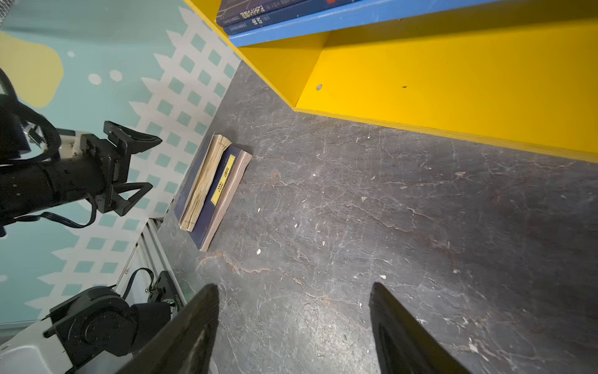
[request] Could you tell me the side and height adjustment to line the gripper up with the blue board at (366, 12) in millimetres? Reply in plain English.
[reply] Pointing the fingers straight at the blue board at (366, 12) calls for a shift of 46 millimetres to the right and 115 millimetres up.
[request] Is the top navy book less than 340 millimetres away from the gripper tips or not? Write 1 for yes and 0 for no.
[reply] 1
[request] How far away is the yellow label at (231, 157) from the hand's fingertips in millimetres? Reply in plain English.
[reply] The yellow label sits 337 millimetres from the gripper's fingertips.
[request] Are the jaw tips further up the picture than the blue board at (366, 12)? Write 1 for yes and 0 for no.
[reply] 0.
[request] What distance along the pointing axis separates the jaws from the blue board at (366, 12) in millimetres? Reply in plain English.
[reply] For the fingertips to be even with the blue board at (366, 12), the arm must advance 94 millimetres.
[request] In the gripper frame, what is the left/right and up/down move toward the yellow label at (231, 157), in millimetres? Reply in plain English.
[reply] The alignment correction needed for the yellow label at (231, 157) in the tool frame is 114 millimetres to the left and 58 millimetres down.
